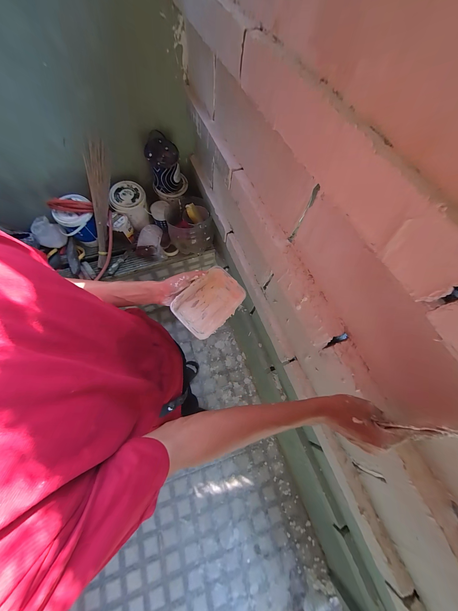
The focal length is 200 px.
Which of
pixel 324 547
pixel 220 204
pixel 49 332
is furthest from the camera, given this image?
pixel 324 547

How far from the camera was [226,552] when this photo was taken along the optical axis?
1.078m

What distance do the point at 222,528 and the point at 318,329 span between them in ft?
4.573

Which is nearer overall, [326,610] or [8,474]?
[8,474]

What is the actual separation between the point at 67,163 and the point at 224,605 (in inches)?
89.10

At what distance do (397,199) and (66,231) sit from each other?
1269 mm

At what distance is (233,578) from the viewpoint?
3.380ft

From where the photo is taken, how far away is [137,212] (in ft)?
3.449

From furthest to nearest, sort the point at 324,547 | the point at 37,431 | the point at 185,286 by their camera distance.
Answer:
the point at 324,547
the point at 185,286
the point at 37,431

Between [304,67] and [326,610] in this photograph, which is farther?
[326,610]

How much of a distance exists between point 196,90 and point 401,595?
67.70 inches

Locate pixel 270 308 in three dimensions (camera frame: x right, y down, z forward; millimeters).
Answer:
(159, 11, 761)

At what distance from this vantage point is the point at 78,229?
37.66 inches

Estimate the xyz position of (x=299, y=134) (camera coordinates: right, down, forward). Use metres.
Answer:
(0.124, -0.301, 0.347)

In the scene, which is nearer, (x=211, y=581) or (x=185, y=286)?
(x=185, y=286)

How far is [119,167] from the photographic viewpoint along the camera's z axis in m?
1.020

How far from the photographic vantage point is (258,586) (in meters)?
1.035

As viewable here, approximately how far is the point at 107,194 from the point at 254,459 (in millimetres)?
1718

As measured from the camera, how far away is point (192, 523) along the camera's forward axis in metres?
1.133

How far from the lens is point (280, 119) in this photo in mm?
395

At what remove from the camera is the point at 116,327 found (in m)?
0.321

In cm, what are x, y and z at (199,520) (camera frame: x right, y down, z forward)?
(-17.3, 124.4, 113.8)

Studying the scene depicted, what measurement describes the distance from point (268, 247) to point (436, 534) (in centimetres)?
67.2
